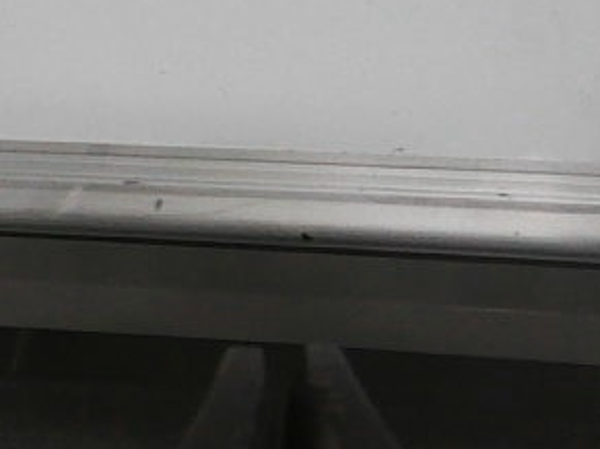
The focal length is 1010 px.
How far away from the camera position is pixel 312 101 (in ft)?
0.734

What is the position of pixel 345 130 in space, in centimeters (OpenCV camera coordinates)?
(1.0, -2.1, 22.3)

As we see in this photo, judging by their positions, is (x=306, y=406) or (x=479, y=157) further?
(x=479, y=157)

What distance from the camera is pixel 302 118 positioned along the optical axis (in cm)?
22.4

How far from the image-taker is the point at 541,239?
0.709 ft

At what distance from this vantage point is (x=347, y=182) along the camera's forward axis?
0.735 feet

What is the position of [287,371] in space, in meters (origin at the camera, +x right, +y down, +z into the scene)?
(-0.001, 0.015, 0.106)

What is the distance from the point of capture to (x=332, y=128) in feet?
0.733

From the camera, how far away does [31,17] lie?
9.05 inches

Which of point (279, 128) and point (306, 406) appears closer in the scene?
point (306, 406)

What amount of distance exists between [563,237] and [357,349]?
5.6 cm

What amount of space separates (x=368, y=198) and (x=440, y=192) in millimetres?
16

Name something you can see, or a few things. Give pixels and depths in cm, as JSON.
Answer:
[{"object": "ledge", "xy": [281, 204], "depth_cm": 22.6}]

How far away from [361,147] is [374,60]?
19mm

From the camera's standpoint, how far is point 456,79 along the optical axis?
22.0 centimetres

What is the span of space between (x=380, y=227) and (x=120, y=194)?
5.9cm

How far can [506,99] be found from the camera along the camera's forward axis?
0.717ft
